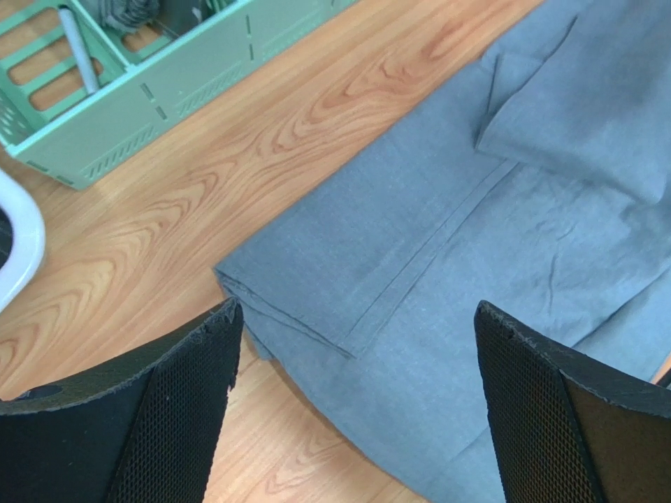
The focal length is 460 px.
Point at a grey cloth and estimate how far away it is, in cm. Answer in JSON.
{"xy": [568, 194], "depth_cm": 40.6}
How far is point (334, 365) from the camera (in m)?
0.359
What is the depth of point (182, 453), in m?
0.100
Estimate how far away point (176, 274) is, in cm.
34.5
